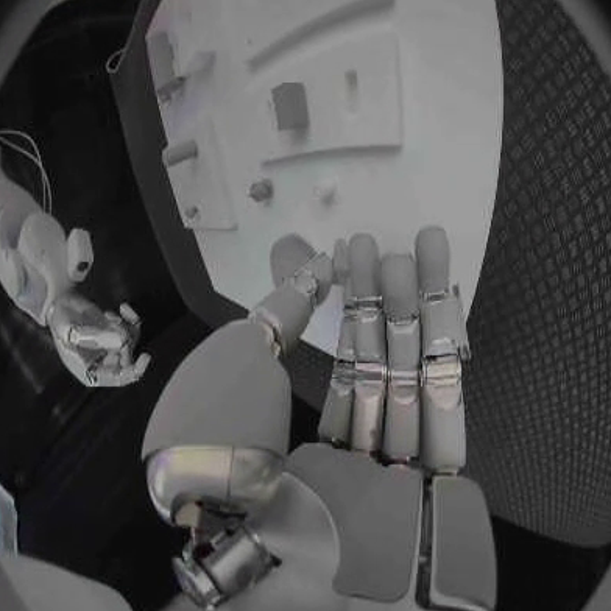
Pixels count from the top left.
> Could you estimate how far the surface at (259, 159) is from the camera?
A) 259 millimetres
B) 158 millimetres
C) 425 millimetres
B
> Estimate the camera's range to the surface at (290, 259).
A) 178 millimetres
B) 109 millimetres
A
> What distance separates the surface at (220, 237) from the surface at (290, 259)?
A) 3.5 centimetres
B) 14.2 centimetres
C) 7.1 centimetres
B
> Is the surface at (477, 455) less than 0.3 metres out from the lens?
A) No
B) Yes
B
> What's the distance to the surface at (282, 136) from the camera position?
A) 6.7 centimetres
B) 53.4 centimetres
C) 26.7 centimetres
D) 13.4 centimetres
D
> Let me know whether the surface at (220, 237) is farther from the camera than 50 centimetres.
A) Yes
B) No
B
